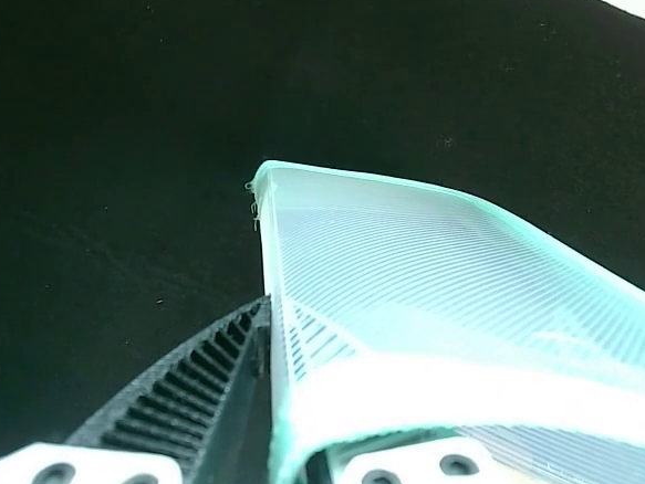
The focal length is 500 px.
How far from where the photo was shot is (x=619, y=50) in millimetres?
349

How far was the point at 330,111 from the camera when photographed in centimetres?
32.7

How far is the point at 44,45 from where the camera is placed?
316 millimetres

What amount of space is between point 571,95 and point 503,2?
0.081m

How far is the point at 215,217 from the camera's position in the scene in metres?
0.306

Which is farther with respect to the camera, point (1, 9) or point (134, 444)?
point (1, 9)

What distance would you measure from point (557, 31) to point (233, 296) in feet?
0.939

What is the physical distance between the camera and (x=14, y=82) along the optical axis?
30.9 centimetres

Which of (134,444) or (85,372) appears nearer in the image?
(134,444)

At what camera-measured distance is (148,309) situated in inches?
11.46

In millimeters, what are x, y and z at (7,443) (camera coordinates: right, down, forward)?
(-169, 109, 269)

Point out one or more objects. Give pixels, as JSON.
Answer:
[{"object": "ribbed pouch", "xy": [432, 295]}]

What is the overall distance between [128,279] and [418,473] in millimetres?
254

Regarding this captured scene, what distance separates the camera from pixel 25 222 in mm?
294

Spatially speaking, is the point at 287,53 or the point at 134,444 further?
the point at 287,53

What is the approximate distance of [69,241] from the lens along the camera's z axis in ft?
0.965

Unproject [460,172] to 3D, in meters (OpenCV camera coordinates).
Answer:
(0.090, -0.045, 0.326)
